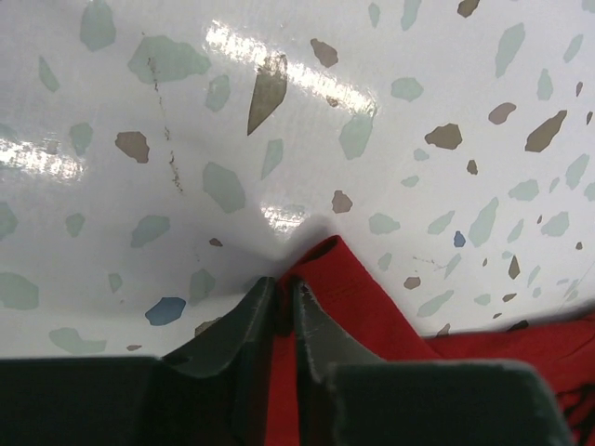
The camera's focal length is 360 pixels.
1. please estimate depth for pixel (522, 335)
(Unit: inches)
9.0 in.
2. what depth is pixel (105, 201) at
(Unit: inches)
4.6 in.
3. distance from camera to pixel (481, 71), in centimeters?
14.3 cm.
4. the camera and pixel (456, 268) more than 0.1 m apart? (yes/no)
Yes.
